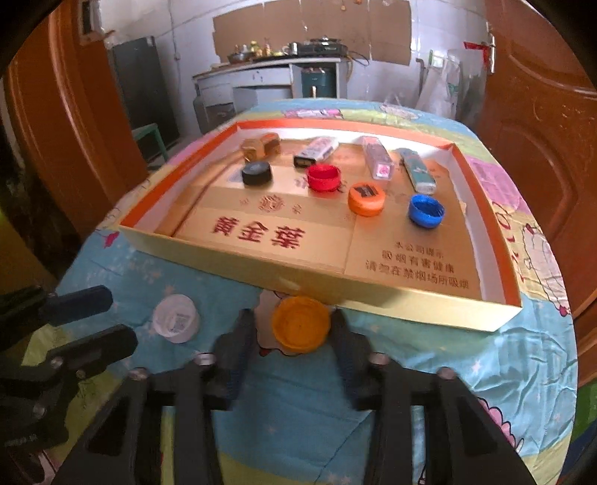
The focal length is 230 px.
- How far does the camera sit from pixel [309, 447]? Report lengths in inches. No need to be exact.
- It's about 3 in away.
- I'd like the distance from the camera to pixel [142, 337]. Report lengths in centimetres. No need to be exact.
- Approximately 13 cm.
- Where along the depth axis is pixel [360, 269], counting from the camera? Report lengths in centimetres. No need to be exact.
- About 14 cm from the camera.
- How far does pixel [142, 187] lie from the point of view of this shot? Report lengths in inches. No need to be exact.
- Depth: 10 in.
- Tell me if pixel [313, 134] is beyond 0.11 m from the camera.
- yes
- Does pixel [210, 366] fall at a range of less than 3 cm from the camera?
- no
